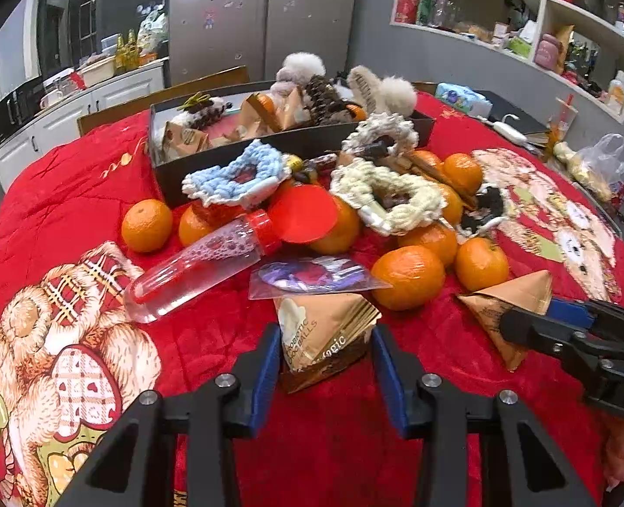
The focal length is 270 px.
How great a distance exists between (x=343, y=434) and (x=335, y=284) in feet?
0.22

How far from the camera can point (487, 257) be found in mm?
139

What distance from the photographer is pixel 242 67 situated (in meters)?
0.60

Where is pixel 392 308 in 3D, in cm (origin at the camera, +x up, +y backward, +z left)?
(-2.9, -13.1, -4.1)

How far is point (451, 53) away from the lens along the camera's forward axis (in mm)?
722

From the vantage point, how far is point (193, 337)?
0.12 meters

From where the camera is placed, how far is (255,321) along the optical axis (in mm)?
131

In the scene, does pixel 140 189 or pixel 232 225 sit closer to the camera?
pixel 232 225

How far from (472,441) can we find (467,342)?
0.189 ft

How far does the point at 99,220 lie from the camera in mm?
174

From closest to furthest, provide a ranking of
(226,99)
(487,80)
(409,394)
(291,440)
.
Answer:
(409,394) → (291,440) → (226,99) → (487,80)

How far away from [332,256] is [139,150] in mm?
268

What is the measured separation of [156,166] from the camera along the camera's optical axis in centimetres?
15.9

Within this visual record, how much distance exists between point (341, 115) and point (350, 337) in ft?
0.72

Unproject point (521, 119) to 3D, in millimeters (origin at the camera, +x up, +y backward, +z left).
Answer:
(401, -521, -600)

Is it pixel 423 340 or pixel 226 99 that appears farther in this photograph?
pixel 226 99

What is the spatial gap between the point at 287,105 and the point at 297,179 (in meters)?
0.15

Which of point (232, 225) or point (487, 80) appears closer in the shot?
point (232, 225)

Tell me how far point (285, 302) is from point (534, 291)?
0.13m

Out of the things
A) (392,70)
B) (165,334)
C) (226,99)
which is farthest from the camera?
(392,70)

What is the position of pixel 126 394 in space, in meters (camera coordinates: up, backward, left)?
(-0.068, -0.094, 0.092)

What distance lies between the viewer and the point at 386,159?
0.19m

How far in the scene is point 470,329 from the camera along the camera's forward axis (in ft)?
0.43
